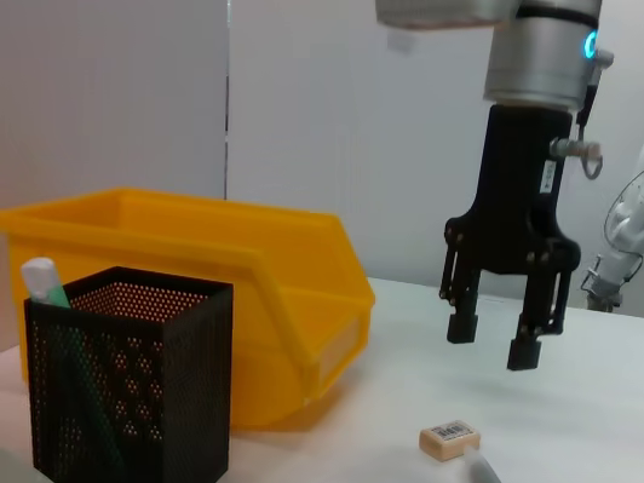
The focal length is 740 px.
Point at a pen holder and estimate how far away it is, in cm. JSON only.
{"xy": [130, 367], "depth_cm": 33.6}
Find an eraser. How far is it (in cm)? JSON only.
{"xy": [444, 441], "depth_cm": 44.9}
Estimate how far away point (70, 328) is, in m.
0.34
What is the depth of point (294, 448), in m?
0.45
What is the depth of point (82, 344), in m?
0.34
